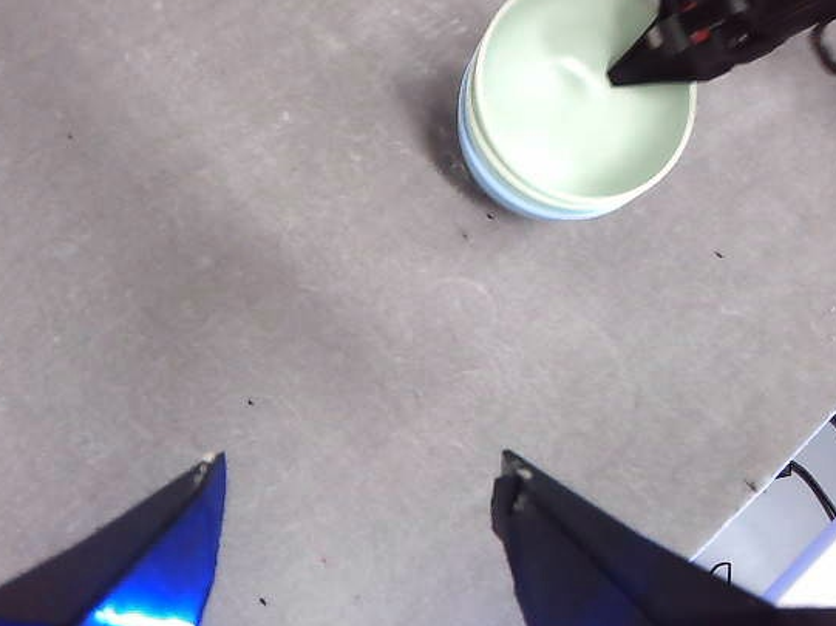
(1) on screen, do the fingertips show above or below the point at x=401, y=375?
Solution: Below
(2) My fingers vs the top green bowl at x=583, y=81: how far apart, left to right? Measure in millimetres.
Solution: Right by 144 mm
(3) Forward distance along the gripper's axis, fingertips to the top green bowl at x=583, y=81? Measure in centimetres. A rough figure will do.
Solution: 38 cm
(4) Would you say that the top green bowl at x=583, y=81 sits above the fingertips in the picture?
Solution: Yes
